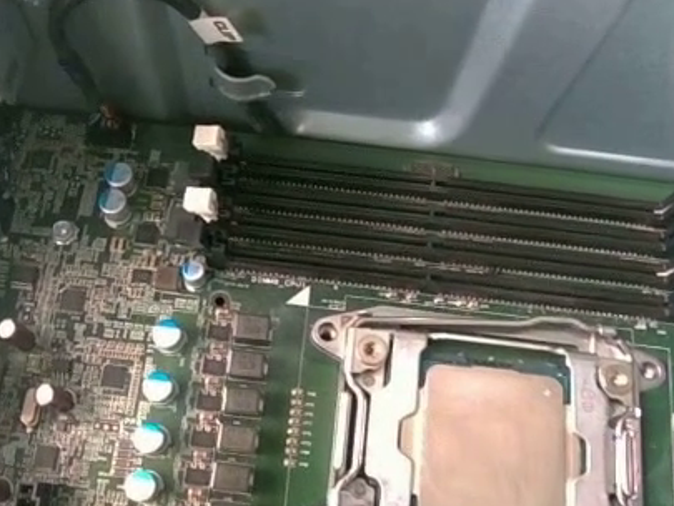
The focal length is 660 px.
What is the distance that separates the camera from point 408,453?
0.175 m

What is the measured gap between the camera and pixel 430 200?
20.7 centimetres

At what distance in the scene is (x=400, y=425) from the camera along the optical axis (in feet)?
0.581

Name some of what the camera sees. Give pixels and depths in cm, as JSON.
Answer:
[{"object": "grey case wall", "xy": [426, 17], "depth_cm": 17.0}, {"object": "cpu cover", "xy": [368, 433], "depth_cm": 17.6}, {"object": "green motherboard", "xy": [95, 401], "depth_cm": 17.7}]

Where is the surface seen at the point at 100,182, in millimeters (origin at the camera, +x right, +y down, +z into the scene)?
(-73, -22, 202)

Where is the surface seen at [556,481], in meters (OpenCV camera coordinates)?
(0.058, 0.060, 0.174)

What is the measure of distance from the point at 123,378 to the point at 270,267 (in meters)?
0.053

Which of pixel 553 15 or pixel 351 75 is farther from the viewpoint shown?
pixel 351 75

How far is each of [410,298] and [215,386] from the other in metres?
0.062

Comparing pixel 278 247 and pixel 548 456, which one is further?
pixel 278 247

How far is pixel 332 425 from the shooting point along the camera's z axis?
181 millimetres

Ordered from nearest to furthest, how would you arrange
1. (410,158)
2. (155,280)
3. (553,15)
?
(553,15) < (155,280) < (410,158)

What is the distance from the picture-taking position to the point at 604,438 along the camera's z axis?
7.11 inches

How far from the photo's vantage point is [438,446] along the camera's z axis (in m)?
0.174

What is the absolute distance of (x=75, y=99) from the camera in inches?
7.94

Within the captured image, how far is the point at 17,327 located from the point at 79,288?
22 mm

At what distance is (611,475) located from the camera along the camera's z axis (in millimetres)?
178
